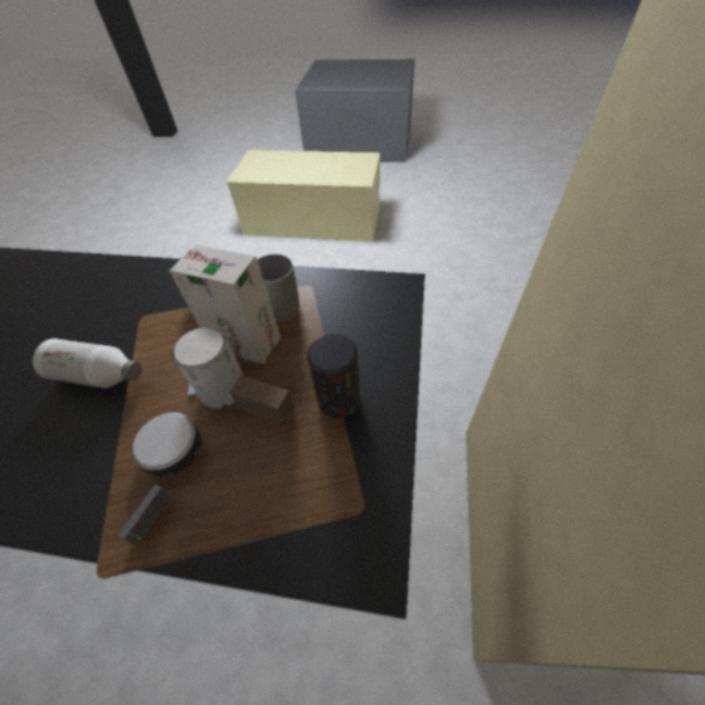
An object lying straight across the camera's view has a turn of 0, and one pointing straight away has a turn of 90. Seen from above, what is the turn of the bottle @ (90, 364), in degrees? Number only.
11

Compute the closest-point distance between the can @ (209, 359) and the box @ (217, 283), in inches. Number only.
1

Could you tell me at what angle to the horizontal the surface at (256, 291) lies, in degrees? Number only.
90

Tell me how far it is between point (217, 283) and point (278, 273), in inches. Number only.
8

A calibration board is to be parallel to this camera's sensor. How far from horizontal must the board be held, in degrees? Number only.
38

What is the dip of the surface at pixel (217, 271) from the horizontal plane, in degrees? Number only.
0

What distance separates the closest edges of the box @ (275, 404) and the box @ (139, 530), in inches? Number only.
6

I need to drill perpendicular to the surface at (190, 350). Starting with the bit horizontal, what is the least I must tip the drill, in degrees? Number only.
90

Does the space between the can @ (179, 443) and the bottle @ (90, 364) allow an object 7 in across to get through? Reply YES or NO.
NO

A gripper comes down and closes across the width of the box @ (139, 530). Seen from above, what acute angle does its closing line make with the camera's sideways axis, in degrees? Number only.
26

